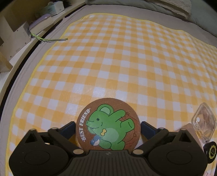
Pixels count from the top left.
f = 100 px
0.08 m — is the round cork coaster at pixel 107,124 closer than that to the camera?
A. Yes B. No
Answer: B. No
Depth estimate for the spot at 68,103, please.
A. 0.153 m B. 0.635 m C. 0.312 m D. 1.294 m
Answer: A. 0.153 m
